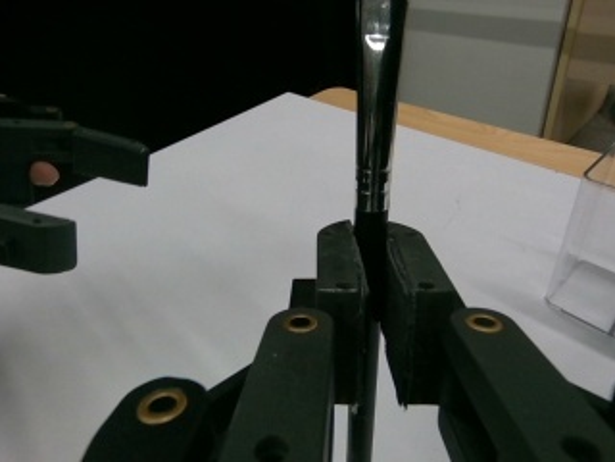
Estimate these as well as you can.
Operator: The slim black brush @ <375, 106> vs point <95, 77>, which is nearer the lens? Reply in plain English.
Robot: Of point <95, 77> and the slim black brush @ <375, 106>, the one nearer the lens is the slim black brush @ <375, 106>.
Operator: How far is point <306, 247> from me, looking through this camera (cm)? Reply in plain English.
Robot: In camera coordinates, point <306, 247> has a depth of 35.7 centimeters.
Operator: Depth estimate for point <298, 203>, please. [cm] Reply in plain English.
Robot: The distance from the camera to point <298, 203> is 41.0 centimeters.
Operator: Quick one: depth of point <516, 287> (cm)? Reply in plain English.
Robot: The depth of point <516, 287> is 28.9 centimeters.
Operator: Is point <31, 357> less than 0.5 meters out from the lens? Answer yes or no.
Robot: Yes
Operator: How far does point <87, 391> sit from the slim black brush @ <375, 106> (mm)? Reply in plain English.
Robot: Measured point to point, the slim black brush @ <375, 106> and point <87, 391> are 279 millimeters apart.
